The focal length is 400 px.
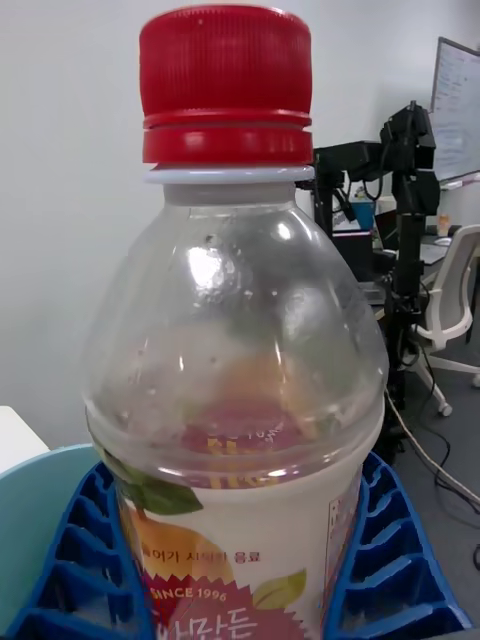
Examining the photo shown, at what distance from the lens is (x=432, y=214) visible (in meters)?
0.56

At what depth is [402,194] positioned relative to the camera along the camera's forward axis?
1.793ft

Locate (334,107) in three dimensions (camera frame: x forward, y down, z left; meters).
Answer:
(2.190, -1.214, -0.556)

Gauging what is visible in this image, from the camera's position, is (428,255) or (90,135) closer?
(90,135)

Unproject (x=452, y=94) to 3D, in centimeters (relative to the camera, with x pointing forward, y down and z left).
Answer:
(280.1, -165.4, -156.7)

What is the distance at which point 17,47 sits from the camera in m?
1.12

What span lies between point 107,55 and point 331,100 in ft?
4.37

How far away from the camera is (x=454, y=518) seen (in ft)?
4.56

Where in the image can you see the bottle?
[234, 380]

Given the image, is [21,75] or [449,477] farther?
[449,477]

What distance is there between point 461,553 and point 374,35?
2681mm

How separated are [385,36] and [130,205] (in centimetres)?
208.6

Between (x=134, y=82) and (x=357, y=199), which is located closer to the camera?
(x=134, y=82)

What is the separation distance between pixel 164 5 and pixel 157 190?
0.64 meters

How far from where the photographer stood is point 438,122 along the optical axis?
8.994 feet

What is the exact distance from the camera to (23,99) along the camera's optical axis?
3.802 feet

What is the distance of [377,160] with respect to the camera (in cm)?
55.0

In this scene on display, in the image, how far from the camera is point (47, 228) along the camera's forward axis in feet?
4.23
